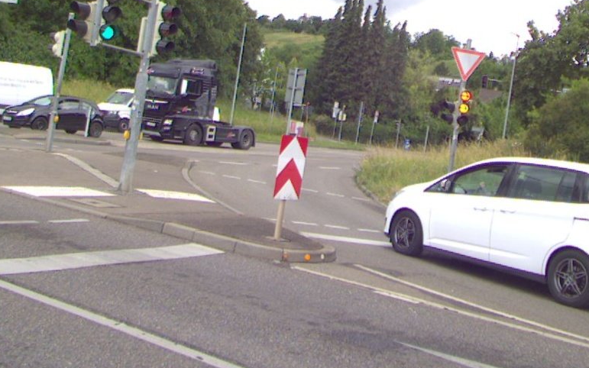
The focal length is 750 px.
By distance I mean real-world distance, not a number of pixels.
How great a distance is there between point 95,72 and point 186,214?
47089 millimetres

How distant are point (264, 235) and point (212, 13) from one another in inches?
2144

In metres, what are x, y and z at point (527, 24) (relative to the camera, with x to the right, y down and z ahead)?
(13.83, -9.13, 43.47)

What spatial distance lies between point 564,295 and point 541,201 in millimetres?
1142

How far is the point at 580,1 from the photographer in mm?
44842

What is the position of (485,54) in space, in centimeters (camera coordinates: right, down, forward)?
(453, -295, 1749)

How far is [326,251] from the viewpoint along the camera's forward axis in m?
8.99

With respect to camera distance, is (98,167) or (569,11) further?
(569,11)

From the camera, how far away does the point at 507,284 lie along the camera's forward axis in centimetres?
969

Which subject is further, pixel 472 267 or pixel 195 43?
pixel 195 43

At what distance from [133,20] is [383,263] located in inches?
1935

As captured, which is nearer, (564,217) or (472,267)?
(564,217)

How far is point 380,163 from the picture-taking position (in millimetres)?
25275

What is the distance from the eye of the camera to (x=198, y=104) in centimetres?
3371

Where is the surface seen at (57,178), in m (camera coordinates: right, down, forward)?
(-4.18, -0.12, 13.65)

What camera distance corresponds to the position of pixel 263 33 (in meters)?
72.5

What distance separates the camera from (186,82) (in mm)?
32668

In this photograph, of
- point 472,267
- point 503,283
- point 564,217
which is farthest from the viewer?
point 472,267

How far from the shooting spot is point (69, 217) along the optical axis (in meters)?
9.62

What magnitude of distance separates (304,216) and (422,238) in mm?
3794

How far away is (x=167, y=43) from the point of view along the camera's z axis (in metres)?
12.4

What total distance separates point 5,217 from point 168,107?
957 inches

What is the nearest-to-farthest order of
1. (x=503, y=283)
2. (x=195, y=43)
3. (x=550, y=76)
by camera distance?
(x=503, y=283)
(x=550, y=76)
(x=195, y=43)
